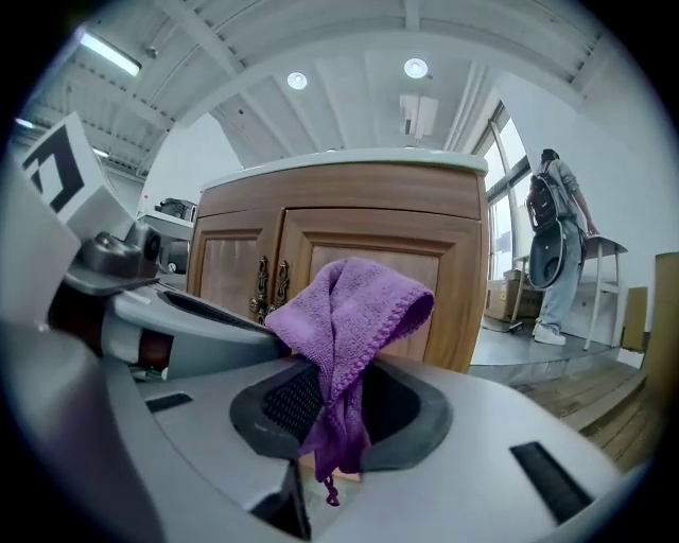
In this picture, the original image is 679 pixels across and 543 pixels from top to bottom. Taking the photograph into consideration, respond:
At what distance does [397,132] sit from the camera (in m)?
4.11

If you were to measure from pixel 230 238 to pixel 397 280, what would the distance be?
1.015 ft

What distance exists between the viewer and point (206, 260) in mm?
291

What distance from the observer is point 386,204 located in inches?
7.65

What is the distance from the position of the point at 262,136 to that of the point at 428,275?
7335 mm

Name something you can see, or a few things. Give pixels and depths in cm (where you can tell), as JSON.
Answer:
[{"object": "person", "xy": [567, 265]}, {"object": "cloth", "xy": [350, 309], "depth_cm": 9.7}]

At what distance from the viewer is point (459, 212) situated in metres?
0.17

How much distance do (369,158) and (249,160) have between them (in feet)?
24.89

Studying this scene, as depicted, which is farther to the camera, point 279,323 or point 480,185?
point 480,185

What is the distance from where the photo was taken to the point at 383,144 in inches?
189.38

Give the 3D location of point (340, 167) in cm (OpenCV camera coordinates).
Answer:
(-0.4, -15.9, 21.2)

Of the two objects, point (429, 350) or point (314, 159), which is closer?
point (429, 350)

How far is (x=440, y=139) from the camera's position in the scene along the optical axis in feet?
12.30

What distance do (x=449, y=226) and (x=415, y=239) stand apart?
0.05 meters

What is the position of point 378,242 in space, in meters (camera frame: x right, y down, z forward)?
(0.045, -0.040, 0.197)

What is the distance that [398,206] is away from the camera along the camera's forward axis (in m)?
0.19

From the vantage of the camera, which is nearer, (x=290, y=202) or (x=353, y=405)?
(x=353, y=405)

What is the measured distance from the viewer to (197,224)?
29.9 cm
